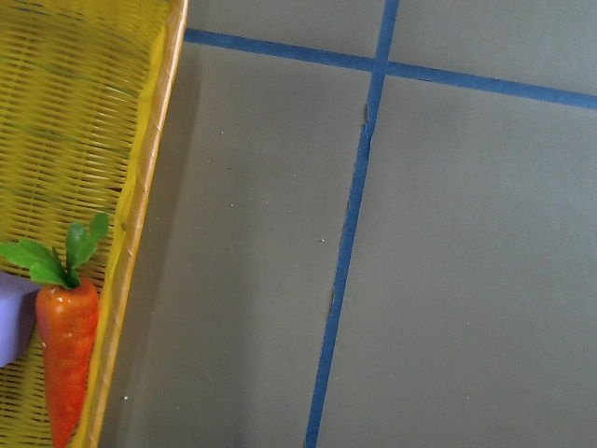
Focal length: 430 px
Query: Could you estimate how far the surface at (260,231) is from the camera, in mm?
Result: 344 mm
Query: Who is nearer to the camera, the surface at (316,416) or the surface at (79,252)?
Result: the surface at (79,252)
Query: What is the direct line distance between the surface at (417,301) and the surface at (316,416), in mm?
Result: 128 mm
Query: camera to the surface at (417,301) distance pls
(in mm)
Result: 348 mm
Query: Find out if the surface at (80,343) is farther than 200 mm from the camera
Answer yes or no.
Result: yes
